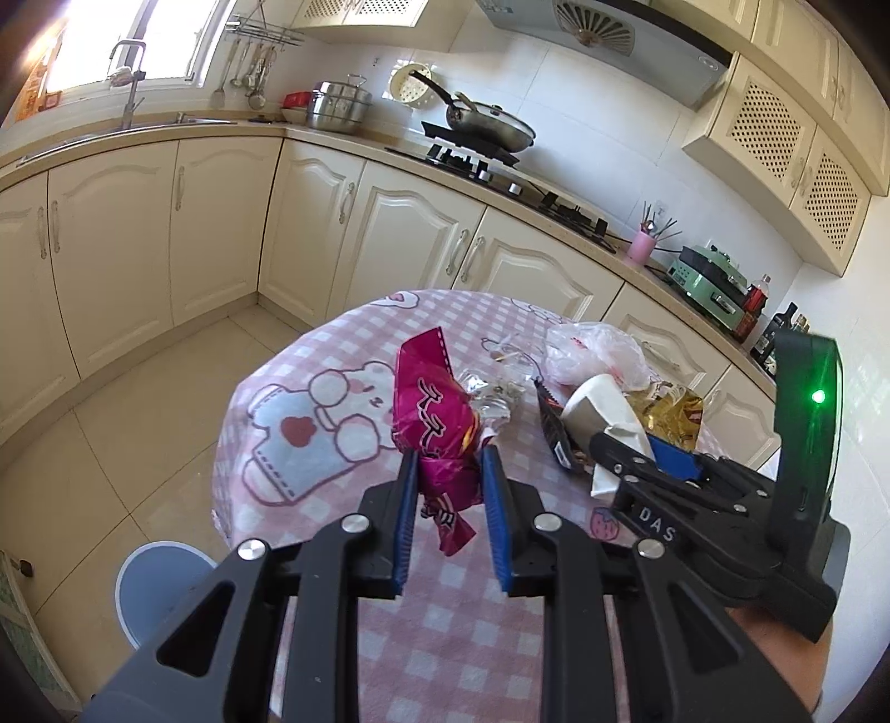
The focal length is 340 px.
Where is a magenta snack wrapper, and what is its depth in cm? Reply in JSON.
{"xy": [434, 420], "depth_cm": 12.4}
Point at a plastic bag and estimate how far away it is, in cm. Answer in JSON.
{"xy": [585, 350], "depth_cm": 31.0}
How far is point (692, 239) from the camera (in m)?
1.067
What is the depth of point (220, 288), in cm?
110.1
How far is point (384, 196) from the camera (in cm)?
92.0
